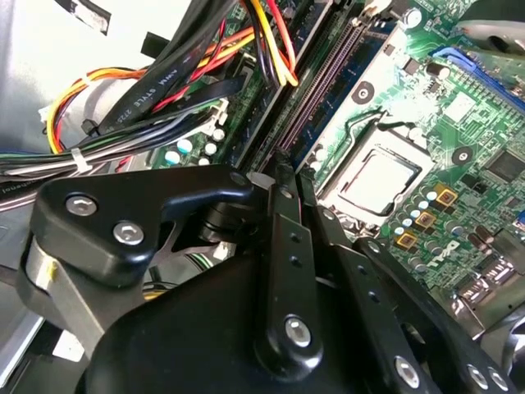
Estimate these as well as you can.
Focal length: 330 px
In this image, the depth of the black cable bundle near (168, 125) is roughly 11.7 cm.
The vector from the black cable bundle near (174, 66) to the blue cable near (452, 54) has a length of 12.4 cm.
